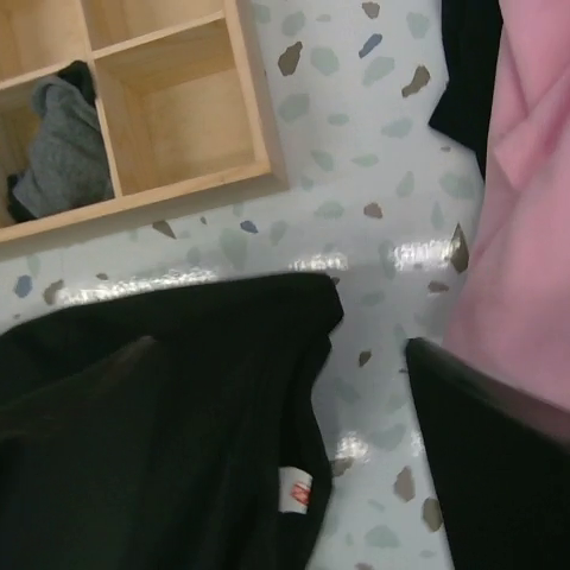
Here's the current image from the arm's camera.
Looking at the picture, would you say the wooden divided tray at pixel x=254, y=119 is left or right of the pink t-shirt at pixel x=563, y=213?
left
The wooden divided tray at pixel x=254, y=119 is the goal: which vertical direction on screen gets the pink t-shirt at pixel x=563, y=213 there?
up
